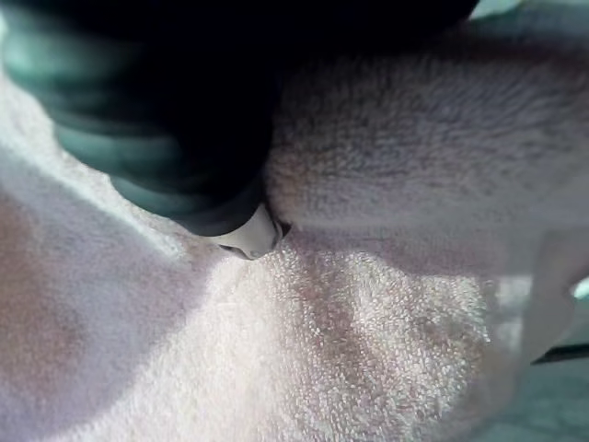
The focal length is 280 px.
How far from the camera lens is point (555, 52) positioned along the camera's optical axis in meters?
0.06

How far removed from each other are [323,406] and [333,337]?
2.4cm

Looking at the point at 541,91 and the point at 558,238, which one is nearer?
the point at 541,91

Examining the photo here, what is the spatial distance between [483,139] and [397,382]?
0.278ft

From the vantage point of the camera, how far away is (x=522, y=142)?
0.250 feet

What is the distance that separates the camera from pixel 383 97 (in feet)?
0.24

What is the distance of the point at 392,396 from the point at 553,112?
3.92 inches

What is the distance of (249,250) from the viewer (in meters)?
0.09

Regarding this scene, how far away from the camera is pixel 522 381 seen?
11.7cm

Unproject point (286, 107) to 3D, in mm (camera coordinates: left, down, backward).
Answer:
(0, -32, -72)

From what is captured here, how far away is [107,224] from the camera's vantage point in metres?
0.12

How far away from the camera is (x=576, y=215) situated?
0.287 ft

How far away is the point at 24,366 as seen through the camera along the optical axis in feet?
0.36

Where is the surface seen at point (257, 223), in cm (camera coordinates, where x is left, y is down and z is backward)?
(0.9, -0.2, -8.2)

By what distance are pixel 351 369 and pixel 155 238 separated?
92 millimetres

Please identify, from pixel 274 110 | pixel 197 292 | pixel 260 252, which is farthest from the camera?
pixel 197 292

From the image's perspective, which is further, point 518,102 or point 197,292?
point 197,292

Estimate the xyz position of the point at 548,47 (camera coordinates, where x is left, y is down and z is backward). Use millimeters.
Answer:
(-61, -43, -63)

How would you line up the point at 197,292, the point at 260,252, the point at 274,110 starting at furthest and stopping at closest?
the point at 197,292 → the point at 260,252 → the point at 274,110

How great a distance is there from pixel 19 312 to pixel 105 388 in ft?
0.16

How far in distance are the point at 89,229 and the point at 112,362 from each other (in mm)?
57

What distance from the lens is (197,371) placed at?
111 millimetres

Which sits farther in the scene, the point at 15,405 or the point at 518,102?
the point at 15,405
